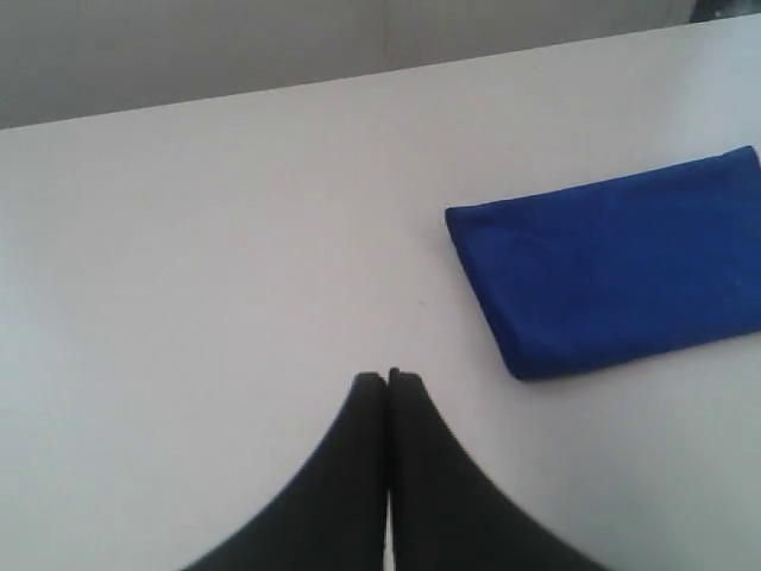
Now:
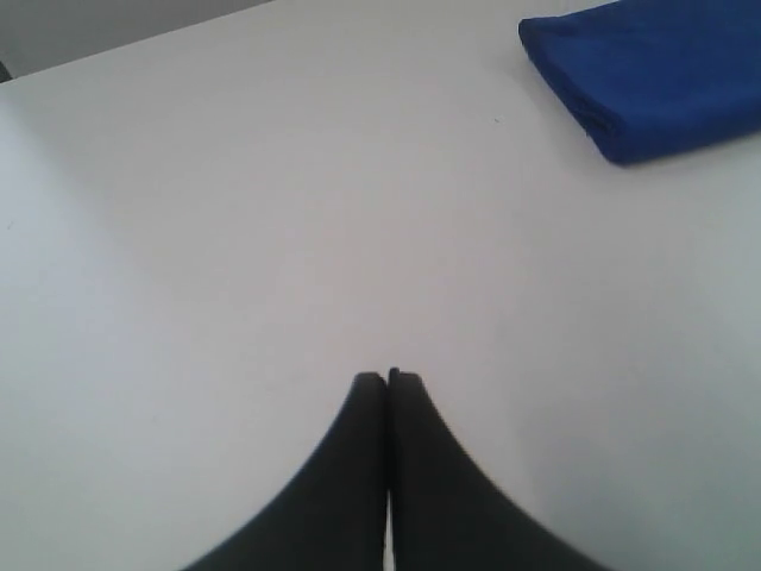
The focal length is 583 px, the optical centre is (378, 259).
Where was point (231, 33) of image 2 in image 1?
[173, 134]
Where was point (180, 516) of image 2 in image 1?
out of view
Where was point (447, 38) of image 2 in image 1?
[382, 193]
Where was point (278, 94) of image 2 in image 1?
[223, 230]
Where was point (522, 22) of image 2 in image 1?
[448, 209]
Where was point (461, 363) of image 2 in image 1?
out of view
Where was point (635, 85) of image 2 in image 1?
[535, 300]
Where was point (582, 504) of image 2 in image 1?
out of view
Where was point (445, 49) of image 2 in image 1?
[380, 207]
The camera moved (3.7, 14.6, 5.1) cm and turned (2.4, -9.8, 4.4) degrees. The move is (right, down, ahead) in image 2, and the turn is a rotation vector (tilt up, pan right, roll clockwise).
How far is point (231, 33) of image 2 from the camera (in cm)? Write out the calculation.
Match in image 1: (173, 134)
Lens distortion: small
With the camera's turn undone = (173, 134) rotated by (-2.4, 9.8, -4.4) degrees = (273, 176)
Disparity in y = 176 - 33 = 143 px
Pixels from centre = 176 - 259 = -83 px
Depth = (focal length · move down - pixels from centre · move ahead) / disparity = (583 · 14.6 - (-83) · 5.1) / 143 = (8511.8 - (-423.3)) / 143 = 8935.1 / 143 = 62.5 cm
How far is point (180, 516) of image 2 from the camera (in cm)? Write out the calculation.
Match in image 1: out of view, so can't triangulate
Estimated depth ≈ 24.7 cm
